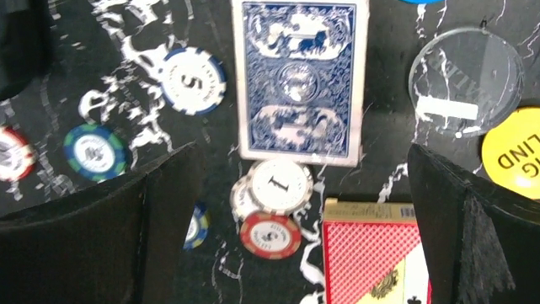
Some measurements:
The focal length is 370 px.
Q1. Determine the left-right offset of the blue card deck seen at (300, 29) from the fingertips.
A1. left: 0.2 cm

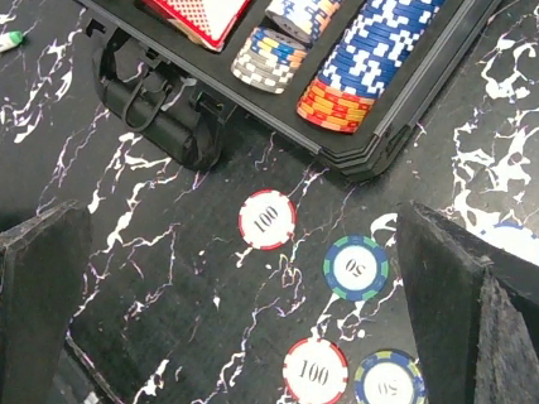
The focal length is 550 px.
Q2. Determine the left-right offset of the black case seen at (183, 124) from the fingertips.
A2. left: 5.0 cm

